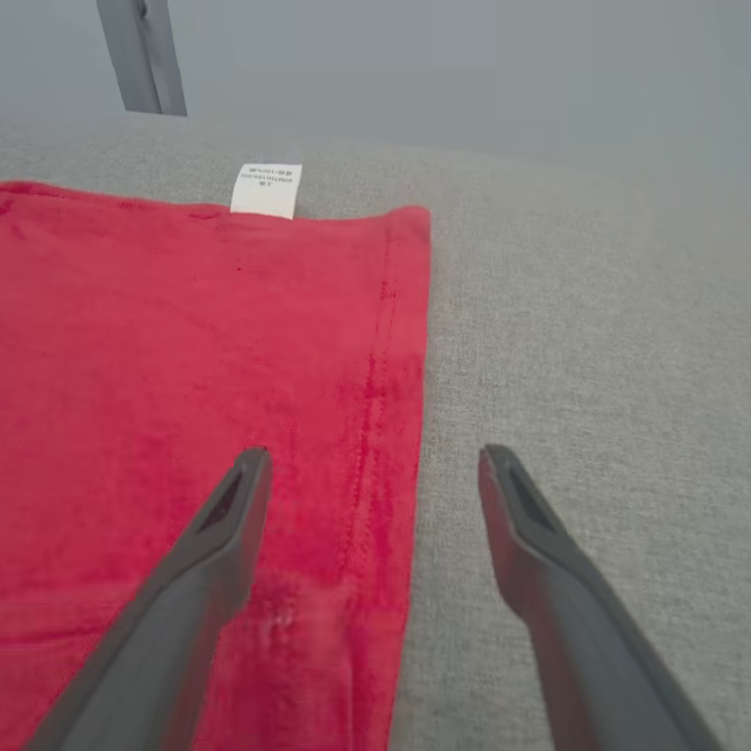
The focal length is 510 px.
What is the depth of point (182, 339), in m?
0.168
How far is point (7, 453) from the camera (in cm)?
13.6
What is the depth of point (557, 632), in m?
0.069
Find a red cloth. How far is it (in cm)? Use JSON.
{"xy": [45, 340], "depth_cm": 16.2}
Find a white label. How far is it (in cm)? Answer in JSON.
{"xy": [267, 180], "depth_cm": 21.3}
